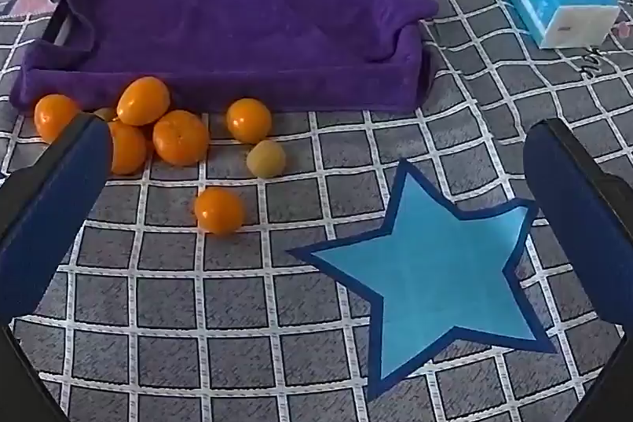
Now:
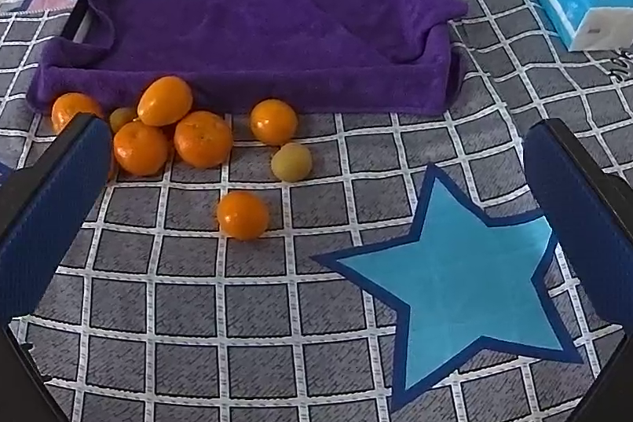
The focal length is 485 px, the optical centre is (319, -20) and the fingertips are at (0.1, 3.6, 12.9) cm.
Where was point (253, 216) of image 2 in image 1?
[229, 211]
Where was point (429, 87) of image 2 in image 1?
[400, 85]
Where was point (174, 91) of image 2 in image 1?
[152, 91]
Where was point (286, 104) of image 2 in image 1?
[260, 102]
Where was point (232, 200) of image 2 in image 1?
[209, 197]
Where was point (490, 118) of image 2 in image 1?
[461, 114]
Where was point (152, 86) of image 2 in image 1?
[131, 87]
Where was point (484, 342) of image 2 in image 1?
[458, 332]
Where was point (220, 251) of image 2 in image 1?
[198, 246]
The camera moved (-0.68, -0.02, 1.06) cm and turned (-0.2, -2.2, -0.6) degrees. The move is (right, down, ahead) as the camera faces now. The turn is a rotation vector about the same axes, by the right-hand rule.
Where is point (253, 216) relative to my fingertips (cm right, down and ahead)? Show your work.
In image 1: (229, 211)
Lens distortion: too large to triangulate
Depth by eye ≈ 27.0 cm
Right of the camera ≈ -4.0 cm
Down from the camera ≈ 14.4 cm
From the fingertips = (right, down, depth) - fingertips = (-4.0, 14.4, 27.0) - (0.1, 3.6, 12.9) = (-4.1, 10.8, 14.1) cm
Between the fingers? no
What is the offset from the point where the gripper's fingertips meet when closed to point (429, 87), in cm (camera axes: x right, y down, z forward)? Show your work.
In image 1: (400, 85)
Lens distortion: too large to triangulate
Depth by eye ≈ 35.5 cm
Right of the camera ≈ 8.4 cm
Down from the camera ≈ 8.2 cm
From the fingertips = (right, down, depth) - fingertips = (8.4, 8.2, 35.5) - (0.1, 3.6, 12.9) = (8.3, 4.6, 22.6) cm
Between the fingers? no
